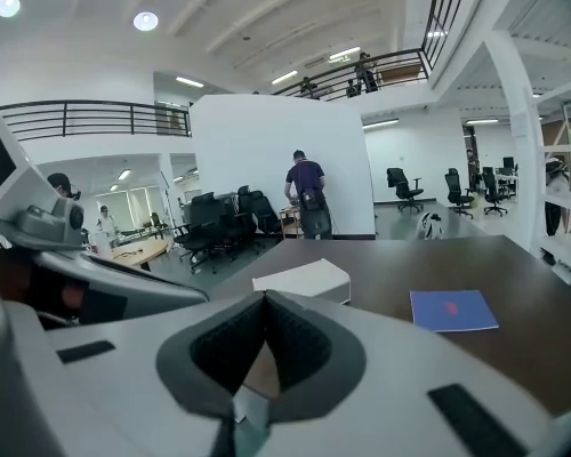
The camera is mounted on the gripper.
[INFO] point x=360, y=200 camera depth: 2.64 m.
[INFO] measured depth of point x=193, y=203: 2.86 m.
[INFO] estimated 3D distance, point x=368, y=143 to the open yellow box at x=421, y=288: Not in view.
[INFO] depth margin point x=295, y=127 over the box at x=302, y=280: 2.18 m.
